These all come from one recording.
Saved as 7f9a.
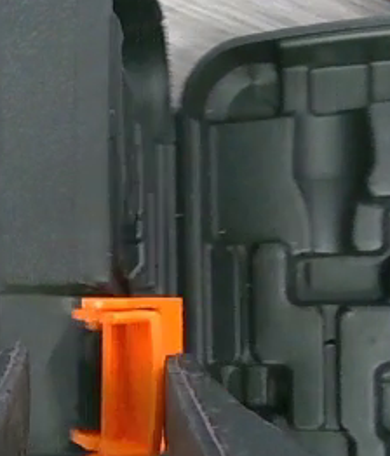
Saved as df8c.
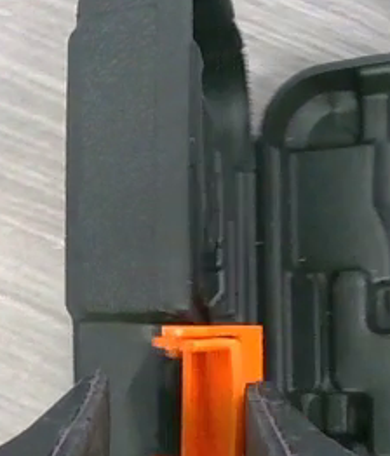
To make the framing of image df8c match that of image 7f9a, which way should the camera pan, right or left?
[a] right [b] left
[a] right
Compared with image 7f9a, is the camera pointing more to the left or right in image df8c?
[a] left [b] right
[a] left
